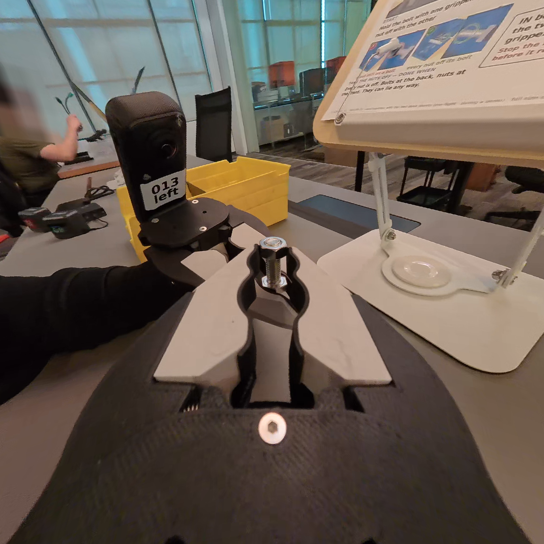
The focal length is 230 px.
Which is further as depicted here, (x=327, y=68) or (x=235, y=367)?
(x=327, y=68)

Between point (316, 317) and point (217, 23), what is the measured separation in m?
5.610

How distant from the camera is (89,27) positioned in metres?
3.322

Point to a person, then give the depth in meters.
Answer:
[26,165], 1.551 meters

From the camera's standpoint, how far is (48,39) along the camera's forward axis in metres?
3.177

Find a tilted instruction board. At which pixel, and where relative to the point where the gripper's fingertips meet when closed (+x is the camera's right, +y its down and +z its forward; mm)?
[441, 97], offset (134, -124, 28)

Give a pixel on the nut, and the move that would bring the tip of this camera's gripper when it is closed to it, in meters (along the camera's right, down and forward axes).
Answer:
(273, 250), offset (0.000, 0.002, -0.019)

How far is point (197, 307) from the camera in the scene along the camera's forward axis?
0.087 m

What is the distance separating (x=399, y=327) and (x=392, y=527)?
22.7cm

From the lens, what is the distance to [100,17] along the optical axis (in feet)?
10.919

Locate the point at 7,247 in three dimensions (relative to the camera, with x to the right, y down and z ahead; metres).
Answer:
(-2.878, -0.267, 2.483)

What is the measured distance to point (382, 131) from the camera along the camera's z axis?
0.667ft

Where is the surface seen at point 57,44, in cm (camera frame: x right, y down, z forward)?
(-304.6, -323.1, 323.9)

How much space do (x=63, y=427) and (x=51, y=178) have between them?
2190 millimetres

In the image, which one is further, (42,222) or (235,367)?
(42,222)

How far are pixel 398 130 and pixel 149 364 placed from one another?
23.8cm

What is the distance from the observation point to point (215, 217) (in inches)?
7.73

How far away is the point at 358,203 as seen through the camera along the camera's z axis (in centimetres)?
49.9

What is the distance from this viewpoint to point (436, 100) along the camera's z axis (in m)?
0.183

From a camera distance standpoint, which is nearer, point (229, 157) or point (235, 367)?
point (235, 367)
